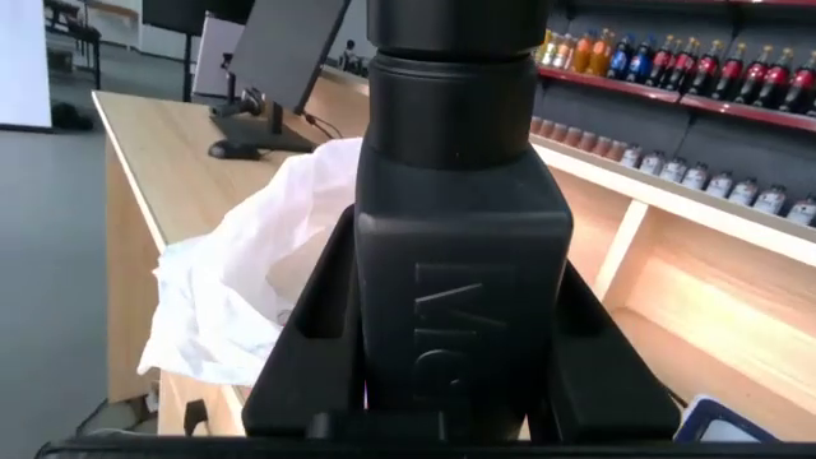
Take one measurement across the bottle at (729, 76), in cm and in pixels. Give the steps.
Actual size ~ 24.3 cm
Opposite edges: (720, 100), (743, 43)
Size in pixels = sqrt((743 - 720)**2 + (100 - 43)**2) = 61 px
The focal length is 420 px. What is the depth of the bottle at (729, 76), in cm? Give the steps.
Distance from the camera = focal length * actual size / size in pixels = 420 * 24.3 / 61 = 167.3 cm
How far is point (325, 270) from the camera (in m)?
0.09
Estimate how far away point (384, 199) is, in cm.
6.8
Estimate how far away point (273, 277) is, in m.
0.41
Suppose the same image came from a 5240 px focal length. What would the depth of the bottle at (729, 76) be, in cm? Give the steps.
Distance from the camera = focal length * actual size / size in pixels = 5240 * 24.3 / 61 = 2087.4 cm
